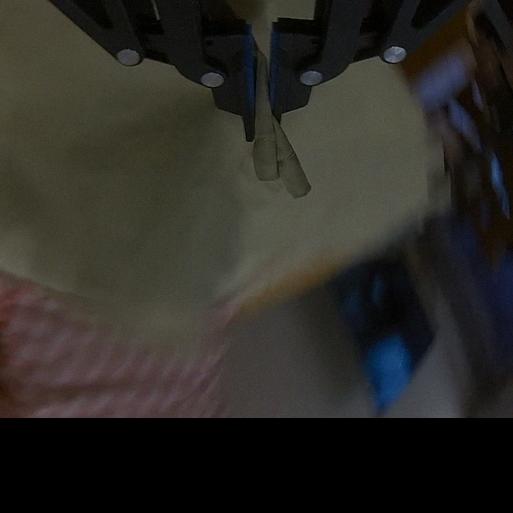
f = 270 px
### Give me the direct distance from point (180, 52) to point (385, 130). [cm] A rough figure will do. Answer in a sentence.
The 3D distance between point (180, 52) and point (385, 130) comes to 20 centimetres.

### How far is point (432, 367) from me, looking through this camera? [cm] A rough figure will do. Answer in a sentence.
Measured from the camera, point (432, 367) is 142 centimetres away.

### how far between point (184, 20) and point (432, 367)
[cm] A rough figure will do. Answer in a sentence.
The distance separating point (184, 20) and point (432, 367) is roughly 224 centimetres.

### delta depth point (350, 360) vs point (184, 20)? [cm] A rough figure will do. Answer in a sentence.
The distance from the camera to point (350, 360) exceeds that to point (184, 20) by 90 centimetres.

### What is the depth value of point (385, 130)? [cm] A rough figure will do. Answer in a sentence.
From where the picture was taken, point (385, 130) is about 21 centimetres away.

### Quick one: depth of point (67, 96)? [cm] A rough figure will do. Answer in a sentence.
The z-distance from the camera to point (67, 96) is 11 centimetres.

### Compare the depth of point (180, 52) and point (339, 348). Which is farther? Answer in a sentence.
Looking at point (180, 52) and point (339, 348), the one further back is point (339, 348).

